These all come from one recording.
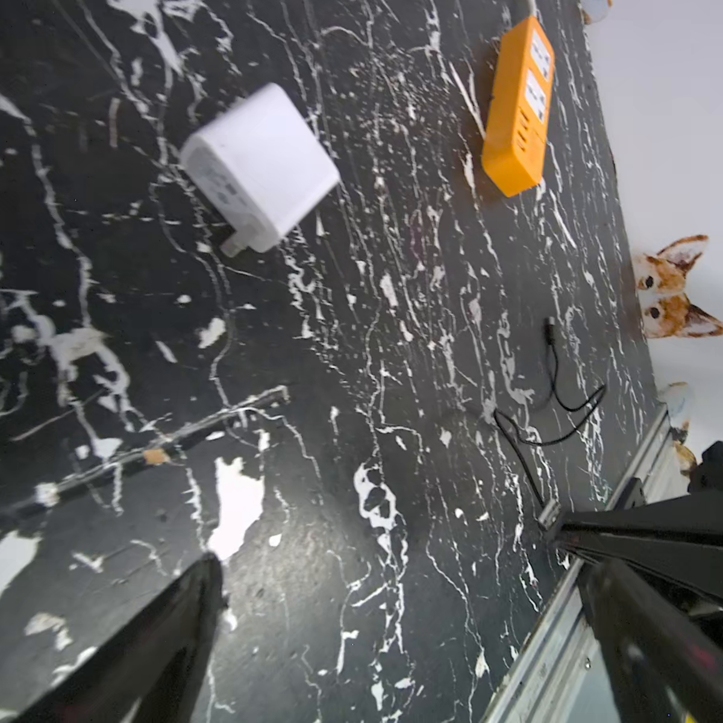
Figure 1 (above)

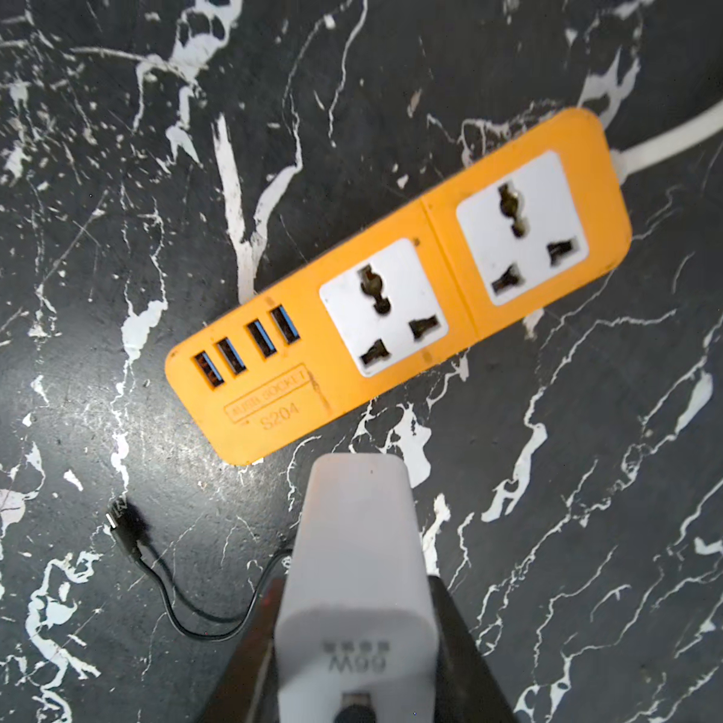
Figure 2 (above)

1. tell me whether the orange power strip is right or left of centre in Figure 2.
Right.
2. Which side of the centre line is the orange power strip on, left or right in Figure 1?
Right.
